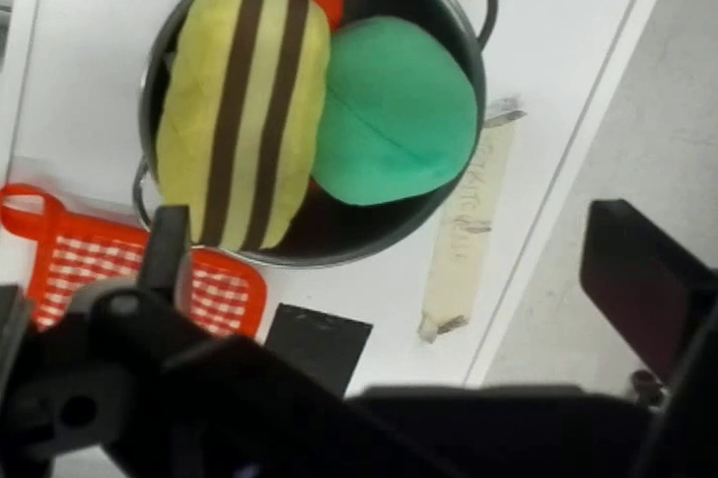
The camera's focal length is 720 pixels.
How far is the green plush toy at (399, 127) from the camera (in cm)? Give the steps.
True size ≈ 6.2 cm
Endpoints: (387, 203), (416, 25)
Size in pixels = √((416 - 387)² + (203 - 25)²) = 180 px
Distance from the camera = focal length × true size / size in pixels = 720 × 6.2 / 180 = 24.8 cm
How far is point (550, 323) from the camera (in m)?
1.37
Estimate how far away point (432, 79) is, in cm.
23.7
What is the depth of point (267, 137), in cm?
21.9
